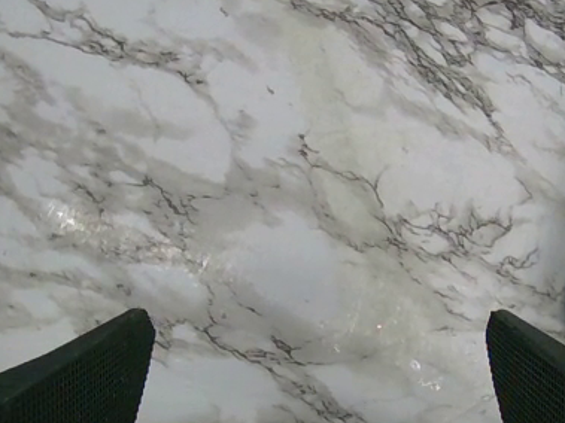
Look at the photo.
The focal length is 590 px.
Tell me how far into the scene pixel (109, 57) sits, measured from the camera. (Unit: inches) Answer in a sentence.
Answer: From the lens, pixel (109, 57) is about 13.4 inches away.
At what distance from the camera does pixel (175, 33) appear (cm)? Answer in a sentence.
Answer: Pixel (175, 33) is at a depth of 35.2 centimetres.
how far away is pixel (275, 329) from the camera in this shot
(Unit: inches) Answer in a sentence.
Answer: Pixel (275, 329) sits 12.7 inches from the camera.
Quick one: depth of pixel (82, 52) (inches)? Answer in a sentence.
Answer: The camera is separated from pixel (82, 52) by 13.3 inches.
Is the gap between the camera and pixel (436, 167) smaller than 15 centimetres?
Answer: no
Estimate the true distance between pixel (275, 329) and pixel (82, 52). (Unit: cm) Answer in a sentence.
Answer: The 3D distance between pixel (275, 329) and pixel (82, 52) comes to 18.6 centimetres.
